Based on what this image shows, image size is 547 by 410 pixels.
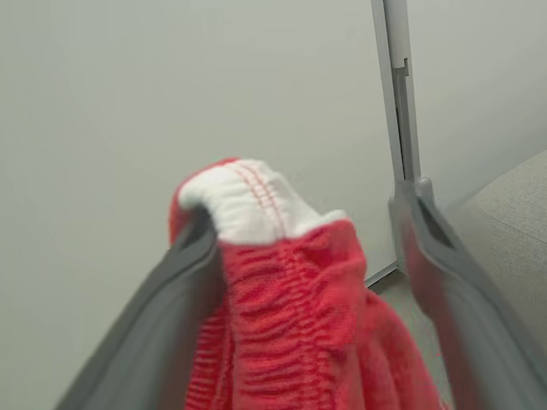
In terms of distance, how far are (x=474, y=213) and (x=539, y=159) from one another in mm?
156

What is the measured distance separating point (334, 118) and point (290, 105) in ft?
0.301

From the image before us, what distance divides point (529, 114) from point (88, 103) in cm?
96.6

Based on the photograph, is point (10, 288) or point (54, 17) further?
point (10, 288)

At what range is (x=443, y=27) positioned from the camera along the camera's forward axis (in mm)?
735

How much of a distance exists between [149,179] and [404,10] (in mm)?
522

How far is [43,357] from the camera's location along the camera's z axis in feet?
2.093

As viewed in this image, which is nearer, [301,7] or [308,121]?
[301,7]

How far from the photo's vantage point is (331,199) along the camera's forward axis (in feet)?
2.500

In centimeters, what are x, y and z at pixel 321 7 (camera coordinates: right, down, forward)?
(7.6, -31.6, 62.4)

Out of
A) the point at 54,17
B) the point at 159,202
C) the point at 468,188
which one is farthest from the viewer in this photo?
the point at 468,188

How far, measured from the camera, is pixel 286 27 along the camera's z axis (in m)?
0.612

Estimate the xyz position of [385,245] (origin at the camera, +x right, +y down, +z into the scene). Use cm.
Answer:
(24.1, 8.6, 86.5)

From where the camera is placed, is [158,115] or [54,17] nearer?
[54,17]

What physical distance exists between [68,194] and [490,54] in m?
0.837

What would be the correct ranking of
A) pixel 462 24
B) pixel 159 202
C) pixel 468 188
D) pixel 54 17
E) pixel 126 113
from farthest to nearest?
1. pixel 468 188
2. pixel 462 24
3. pixel 159 202
4. pixel 126 113
5. pixel 54 17

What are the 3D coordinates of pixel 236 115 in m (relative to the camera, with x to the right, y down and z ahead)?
(-0.054, -0.138, 0.631)

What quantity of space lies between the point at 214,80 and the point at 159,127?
0.337 ft

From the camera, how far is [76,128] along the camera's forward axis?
0.550 m

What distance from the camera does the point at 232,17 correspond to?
57.7 cm

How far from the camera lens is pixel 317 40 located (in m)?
0.643

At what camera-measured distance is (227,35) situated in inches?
22.98

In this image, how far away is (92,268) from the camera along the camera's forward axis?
2.041ft
